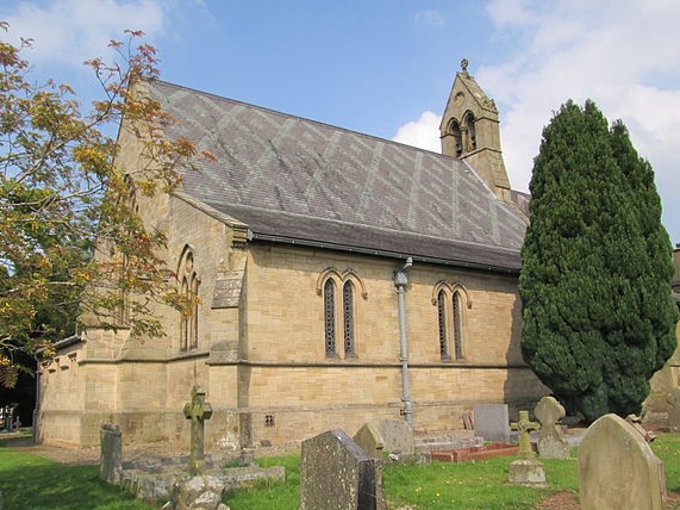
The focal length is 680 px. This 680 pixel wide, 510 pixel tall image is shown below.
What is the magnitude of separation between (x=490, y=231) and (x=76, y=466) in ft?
57.9

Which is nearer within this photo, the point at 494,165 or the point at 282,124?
the point at 282,124

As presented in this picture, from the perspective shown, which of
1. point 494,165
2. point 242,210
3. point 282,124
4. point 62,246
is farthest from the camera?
point 494,165

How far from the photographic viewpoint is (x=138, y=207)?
2296 centimetres

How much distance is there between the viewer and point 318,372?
18180 millimetres

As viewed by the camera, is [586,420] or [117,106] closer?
[117,106]

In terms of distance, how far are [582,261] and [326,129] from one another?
12305mm

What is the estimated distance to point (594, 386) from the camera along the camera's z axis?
62.6ft

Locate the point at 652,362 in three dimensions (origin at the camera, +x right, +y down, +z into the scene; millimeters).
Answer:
(8724, 3014, 19088)

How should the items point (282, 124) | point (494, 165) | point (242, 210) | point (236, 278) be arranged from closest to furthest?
point (236, 278) < point (242, 210) < point (282, 124) < point (494, 165)

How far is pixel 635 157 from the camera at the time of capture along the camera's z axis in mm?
20292

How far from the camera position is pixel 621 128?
67.5 feet

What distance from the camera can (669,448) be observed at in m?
15.5

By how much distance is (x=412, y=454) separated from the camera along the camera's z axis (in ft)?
43.2

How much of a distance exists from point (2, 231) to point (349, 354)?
39.7 feet

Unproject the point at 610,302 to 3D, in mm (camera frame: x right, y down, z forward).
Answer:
(7552, 1314, 19048)

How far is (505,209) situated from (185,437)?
1768 centimetres

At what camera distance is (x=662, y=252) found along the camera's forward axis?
19.7m

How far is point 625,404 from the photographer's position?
19.4 metres

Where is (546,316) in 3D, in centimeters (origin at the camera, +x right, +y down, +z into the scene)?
(596, 177, 1969)

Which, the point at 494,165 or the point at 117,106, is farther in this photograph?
the point at 494,165

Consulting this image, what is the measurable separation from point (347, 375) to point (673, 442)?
831 cm

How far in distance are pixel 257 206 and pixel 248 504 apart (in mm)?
11963
